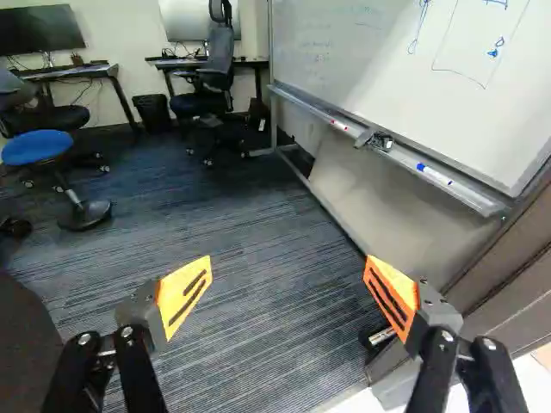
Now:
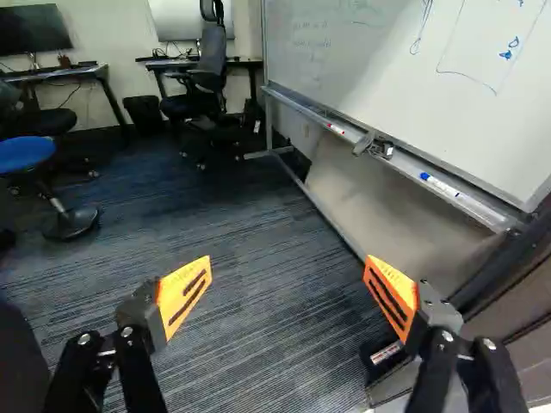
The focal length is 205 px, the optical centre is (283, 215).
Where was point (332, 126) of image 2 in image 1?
[335, 122]
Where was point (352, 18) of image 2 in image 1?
[355, 20]
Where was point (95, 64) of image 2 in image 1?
[106, 63]
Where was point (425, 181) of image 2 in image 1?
[421, 171]
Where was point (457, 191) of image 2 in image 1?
[450, 179]
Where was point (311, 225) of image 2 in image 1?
[314, 219]
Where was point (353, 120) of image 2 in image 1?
[355, 116]
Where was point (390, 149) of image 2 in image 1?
[389, 142]
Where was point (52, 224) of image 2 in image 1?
[68, 215]
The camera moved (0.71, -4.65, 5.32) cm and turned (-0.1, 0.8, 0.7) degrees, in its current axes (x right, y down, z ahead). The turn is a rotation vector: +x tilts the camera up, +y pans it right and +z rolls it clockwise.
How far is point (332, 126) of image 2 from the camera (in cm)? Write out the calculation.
Match in image 1: (335, 122)
Lens distortion: small
Corrected for the turn = (335, 122) rotated by (0.1, -0.8, -0.7) degrees = (331, 121)
Shift in y = 121 - 126 = -5 px, too small to triangulate
Depth by eye ≈ 97.7 cm
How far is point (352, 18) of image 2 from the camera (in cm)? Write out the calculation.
Match in image 1: (355, 20)
Lens distortion: small
Corrected for the turn = (355, 20) rotated by (0.1, -0.8, -0.7) degrees = (350, 19)
Shift in x = 350 - 352 = -2 px, too small to triangulate
Depth by eye ≈ 76.8 cm
